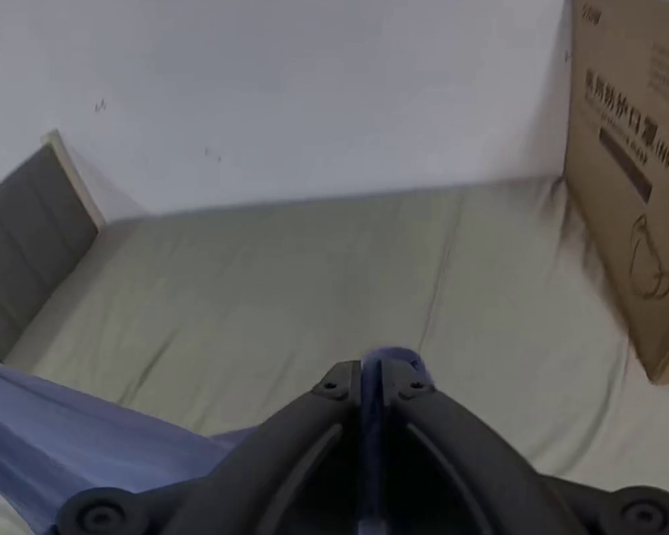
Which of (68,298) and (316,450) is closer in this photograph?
(316,450)

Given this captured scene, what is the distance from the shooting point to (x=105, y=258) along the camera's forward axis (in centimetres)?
105.1

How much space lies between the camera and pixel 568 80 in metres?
0.677

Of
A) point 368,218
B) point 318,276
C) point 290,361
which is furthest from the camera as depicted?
point 368,218

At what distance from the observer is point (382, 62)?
2.431ft

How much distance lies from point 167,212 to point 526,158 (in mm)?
1086

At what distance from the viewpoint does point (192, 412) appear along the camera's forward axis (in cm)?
61.3

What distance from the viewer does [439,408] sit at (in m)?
0.084

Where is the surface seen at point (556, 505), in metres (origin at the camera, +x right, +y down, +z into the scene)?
(0.035, 0.042, 0.049)

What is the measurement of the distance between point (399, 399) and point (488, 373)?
521 millimetres

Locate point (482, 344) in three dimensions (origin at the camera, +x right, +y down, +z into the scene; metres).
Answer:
(0.238, 0.130, 0.581)

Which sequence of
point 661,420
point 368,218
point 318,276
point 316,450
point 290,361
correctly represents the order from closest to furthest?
point 316,450
point 661,420
point 290,361
point 318,276
point 368,218

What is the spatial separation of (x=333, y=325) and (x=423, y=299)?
0.558 ft

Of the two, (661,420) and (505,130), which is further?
(505,130)

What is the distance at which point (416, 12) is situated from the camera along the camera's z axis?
648 millimetres

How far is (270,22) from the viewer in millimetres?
712

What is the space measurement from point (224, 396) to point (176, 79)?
0.761 meters

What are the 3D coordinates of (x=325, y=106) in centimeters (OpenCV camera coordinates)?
(-2.6, -37.9, 83.8)

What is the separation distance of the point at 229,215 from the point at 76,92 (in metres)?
0.635

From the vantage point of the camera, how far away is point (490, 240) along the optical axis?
2.438 ft

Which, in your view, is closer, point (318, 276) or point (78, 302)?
point (318, 276)

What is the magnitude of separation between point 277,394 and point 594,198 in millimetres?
720

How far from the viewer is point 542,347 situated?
54.1 cm
